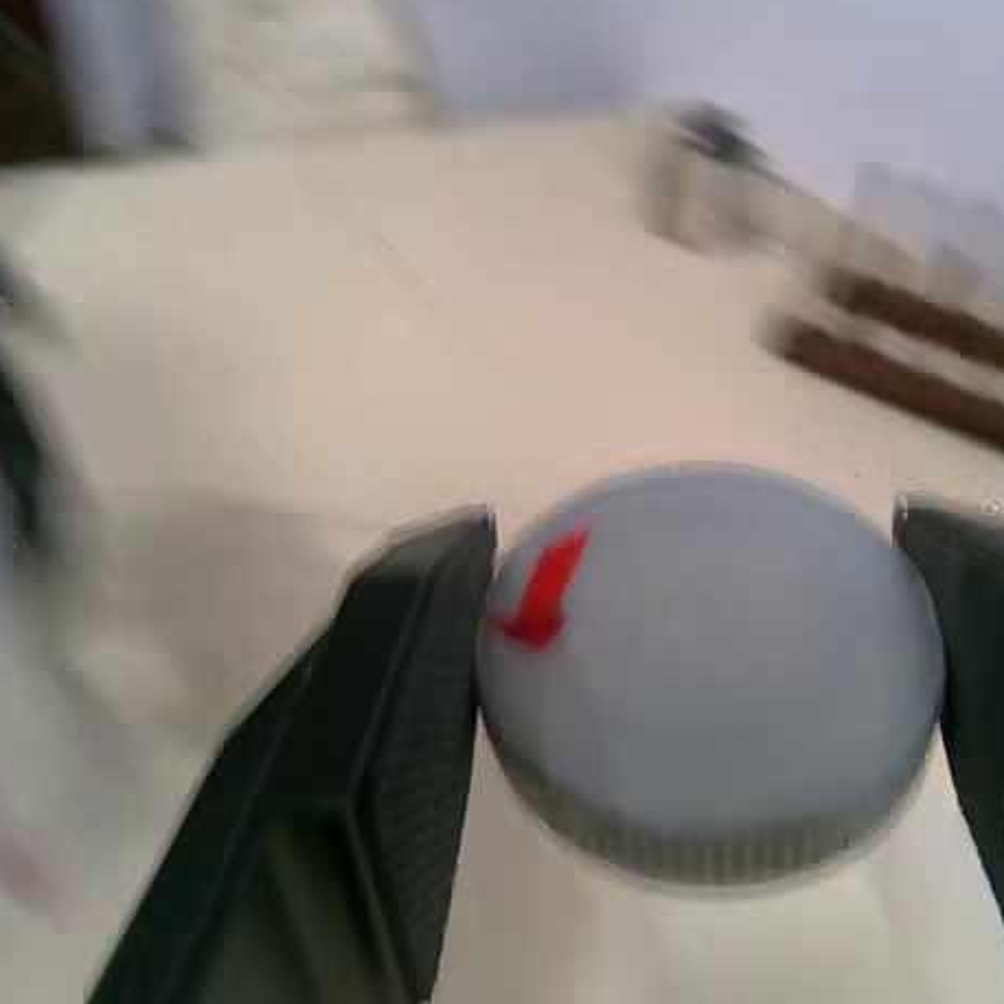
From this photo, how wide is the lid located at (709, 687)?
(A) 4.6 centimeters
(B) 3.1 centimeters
A
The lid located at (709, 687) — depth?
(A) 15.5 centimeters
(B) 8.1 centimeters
B
